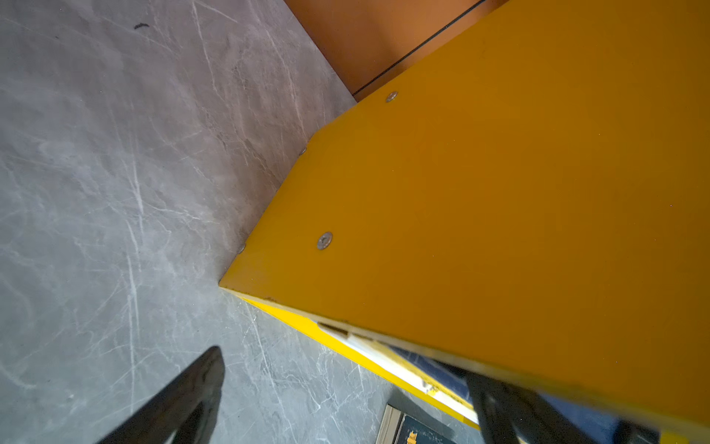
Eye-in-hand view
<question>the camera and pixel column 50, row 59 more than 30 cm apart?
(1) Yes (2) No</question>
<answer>2</answer>
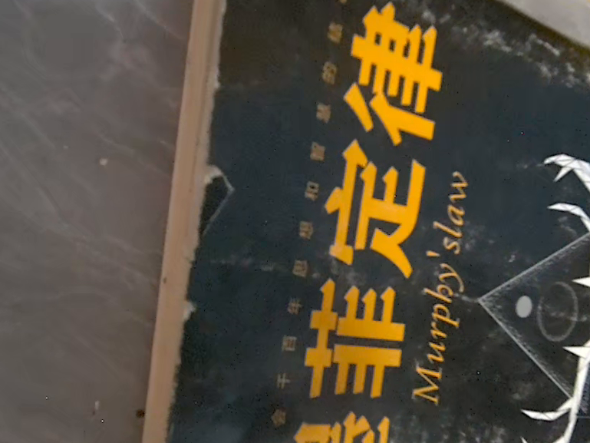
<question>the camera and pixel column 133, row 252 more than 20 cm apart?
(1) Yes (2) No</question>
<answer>2</answer>
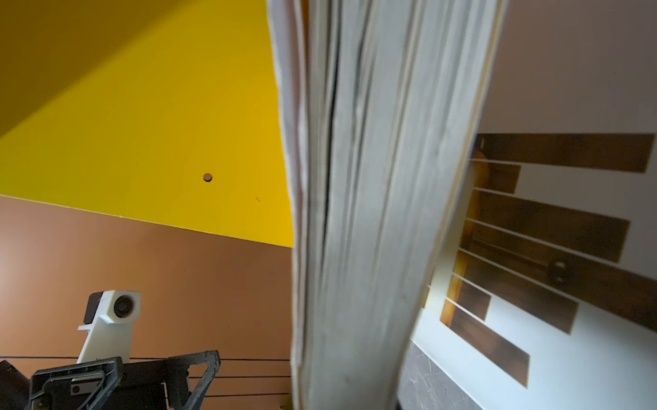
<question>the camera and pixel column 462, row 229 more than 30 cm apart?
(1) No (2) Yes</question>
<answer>1</answer>
